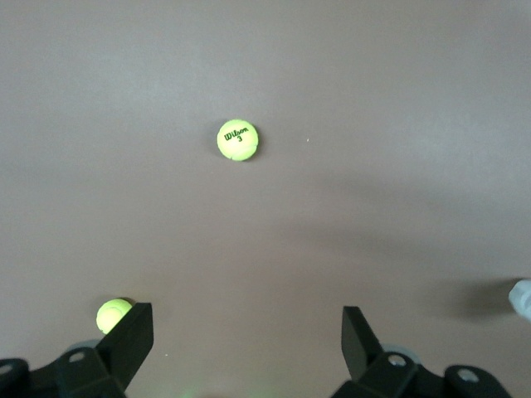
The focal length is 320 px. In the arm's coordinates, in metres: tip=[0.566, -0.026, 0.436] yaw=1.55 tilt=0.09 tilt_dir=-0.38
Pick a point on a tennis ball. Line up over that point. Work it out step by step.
Tennis ball: at (236, 136)
Spot straight below the gripper: (269, 196)
Error right in the image ≈ -0.049 m
Error up in the image ≈ 0.108 m
Image right, in the arm's axes = (cos(yaw), sin(yaw)) = (cos(1.55), sin(1.55)) = (0.021, 1.000)
Image up, in the arm's axes = (-sin(yaw), cos(yaw)) = (-1.000, 0.021)
Move = error right * image right + error up * image up = -0.049 * (0.021, 1.000) + 0.108 * (-1.000, 0.021) = (-0.109, -0.047) m
Goal = tip + move = (0.566, -0.026) + (-0.109, -0.047) = (0.457, -0.073) m
Length of the move = sqrt((-0.109)^2 + (-0.047)^2) = 0.119 m
Lined up to begin with (within 0.02 m)? 0.119 >= 0.02, so no
